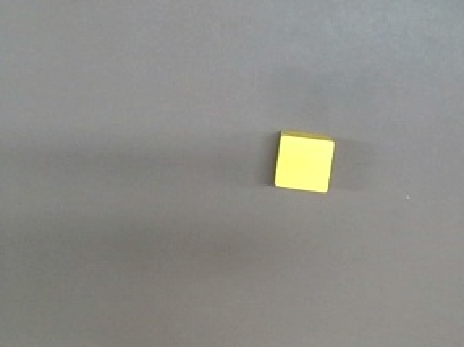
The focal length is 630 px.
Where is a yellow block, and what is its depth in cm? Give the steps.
Pixel: (306, 154)
Opposite edges: (300, 190), (308, 132)
Span in the image = √((308 − 300)² + (190 − 132)²) = 59 px
Real span ≈ 5.4 cm
Depth = focal length × real span / span in the image = 630 × 5.4 / 59 = 57.7 cm
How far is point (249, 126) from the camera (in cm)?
62.2
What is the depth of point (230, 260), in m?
0.64
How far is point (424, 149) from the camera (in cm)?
62.4
